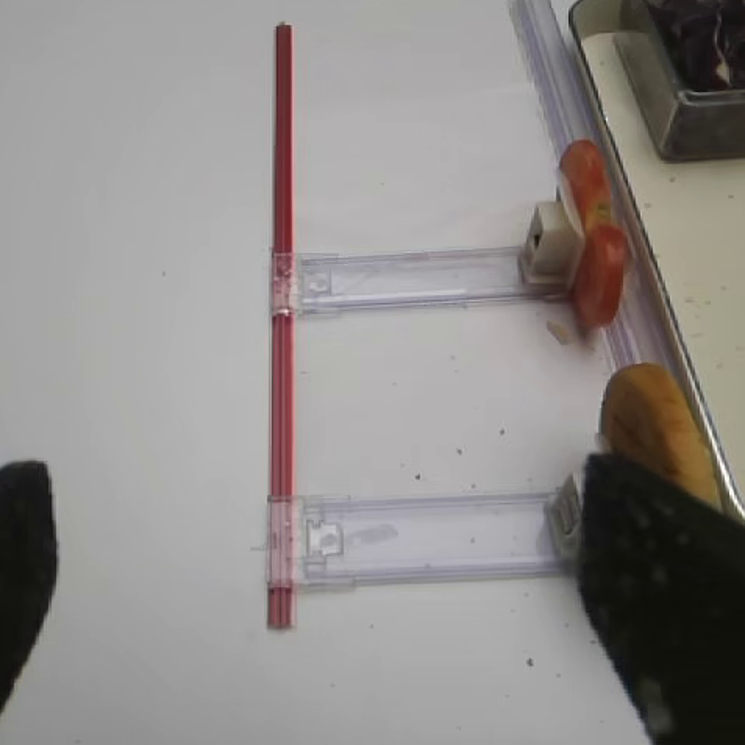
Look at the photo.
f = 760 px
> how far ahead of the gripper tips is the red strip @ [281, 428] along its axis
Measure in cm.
22.0 cm
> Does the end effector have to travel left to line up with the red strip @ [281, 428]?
yes
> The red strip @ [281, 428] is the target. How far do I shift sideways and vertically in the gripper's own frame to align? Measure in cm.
1.3 cm left, 10.4 cm down
